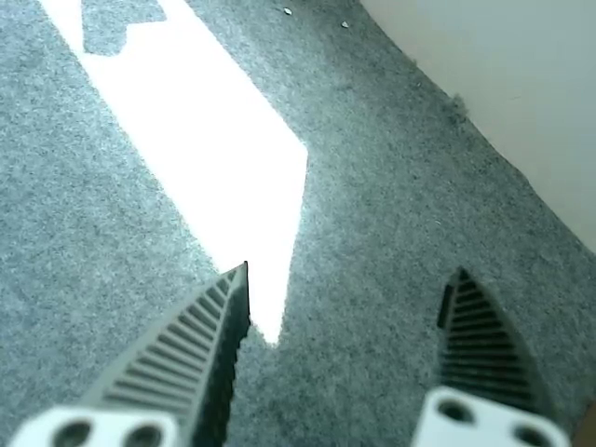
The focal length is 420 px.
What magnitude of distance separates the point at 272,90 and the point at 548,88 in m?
0.268

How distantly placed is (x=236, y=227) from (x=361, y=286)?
10.5 centimetres

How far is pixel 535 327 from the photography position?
1.188 feet

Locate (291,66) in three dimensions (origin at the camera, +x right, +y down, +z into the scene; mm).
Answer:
(-6, -161, 428)

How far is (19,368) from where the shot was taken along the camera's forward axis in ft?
0.707

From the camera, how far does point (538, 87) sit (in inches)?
16.34

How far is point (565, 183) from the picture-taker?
1.411 ft

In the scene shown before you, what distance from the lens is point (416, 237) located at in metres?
0.366

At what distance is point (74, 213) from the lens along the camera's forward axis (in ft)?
0.877

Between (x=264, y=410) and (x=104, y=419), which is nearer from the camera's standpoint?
(x=104, y=419)

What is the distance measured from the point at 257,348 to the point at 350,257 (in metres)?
0.107

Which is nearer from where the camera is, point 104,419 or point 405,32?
point 104,419

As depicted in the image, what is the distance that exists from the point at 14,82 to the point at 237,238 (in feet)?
0.641

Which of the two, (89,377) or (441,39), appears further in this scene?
(441,39)

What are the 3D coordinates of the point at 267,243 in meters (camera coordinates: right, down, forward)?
(-0.022, 0.013, 0.308)

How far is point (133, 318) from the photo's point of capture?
247 mm

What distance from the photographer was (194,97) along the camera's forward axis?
357 mm

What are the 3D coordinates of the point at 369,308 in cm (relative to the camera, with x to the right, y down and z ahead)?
(5.3, 6.2, 31.1)

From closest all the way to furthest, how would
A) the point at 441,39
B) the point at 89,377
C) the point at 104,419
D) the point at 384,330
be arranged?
the point at 104,419
the point at 89,377
the point at 384,330
the point at 441,39

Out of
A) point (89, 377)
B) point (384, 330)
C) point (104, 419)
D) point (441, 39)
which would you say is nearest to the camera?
point (104, 419)

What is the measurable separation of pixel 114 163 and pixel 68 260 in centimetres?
7.8

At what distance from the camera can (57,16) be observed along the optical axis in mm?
348

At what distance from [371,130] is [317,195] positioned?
0.115 m
